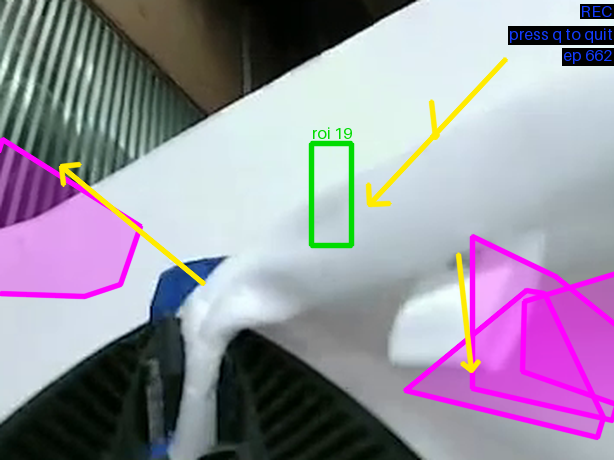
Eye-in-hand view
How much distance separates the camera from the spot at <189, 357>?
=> Roughly 128 millimetres
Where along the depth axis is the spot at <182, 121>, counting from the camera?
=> Roughly 1448 millimetres
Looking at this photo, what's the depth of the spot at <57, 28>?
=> Roughly 1267 millimetres
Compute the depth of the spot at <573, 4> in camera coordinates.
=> Roughly 504 millimetres
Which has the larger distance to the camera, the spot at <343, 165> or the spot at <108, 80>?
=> The spot at <108, 80>
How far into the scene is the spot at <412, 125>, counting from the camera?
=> Roughly 519 millimetres
